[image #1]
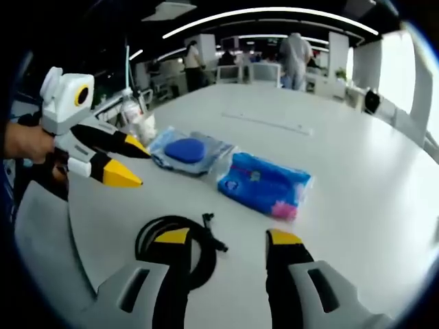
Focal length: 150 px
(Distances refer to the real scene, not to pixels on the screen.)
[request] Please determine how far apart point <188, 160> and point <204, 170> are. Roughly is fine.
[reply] 0.06 metres.
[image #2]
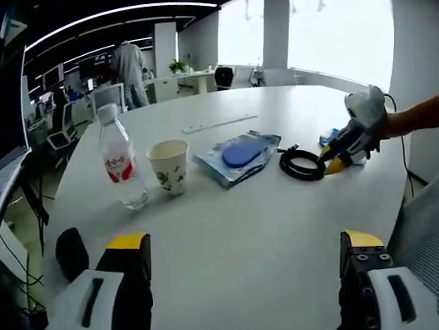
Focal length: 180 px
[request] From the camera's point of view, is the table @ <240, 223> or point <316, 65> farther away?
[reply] Point <316, 65>.
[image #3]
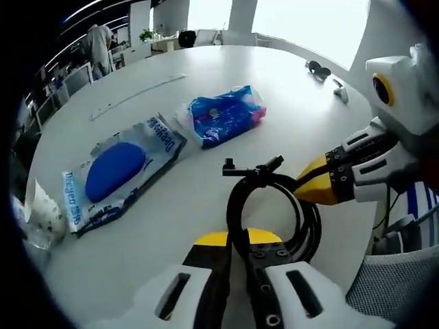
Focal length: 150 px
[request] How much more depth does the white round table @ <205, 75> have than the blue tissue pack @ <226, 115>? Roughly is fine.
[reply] 0.14 metres.
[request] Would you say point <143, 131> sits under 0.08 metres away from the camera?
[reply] No.
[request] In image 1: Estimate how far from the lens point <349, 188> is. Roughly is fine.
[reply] 0.20 metres.
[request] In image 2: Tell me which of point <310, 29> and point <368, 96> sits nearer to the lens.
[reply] Point <368, 96>.
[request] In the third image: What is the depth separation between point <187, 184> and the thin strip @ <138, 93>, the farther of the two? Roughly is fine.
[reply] 0.12 metres.
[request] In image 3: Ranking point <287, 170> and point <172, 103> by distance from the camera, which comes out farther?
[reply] Point <172, 103>.
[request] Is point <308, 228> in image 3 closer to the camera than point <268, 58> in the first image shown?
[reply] Yes.
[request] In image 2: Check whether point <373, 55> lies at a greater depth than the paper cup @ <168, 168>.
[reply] Yes.
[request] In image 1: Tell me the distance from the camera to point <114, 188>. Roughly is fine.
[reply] 0.26 metres.
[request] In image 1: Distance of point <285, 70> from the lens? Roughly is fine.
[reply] 1.92 metres.
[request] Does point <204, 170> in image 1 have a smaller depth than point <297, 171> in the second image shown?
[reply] Yes.
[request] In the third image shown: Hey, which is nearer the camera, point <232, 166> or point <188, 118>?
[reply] Point <232, 166>.
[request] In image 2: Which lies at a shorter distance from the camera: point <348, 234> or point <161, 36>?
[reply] Point <348, 234>.
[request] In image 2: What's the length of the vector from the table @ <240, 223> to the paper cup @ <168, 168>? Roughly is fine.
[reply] 0.14 metres.
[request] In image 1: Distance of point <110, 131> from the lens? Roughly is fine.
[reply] 0.16 metres.
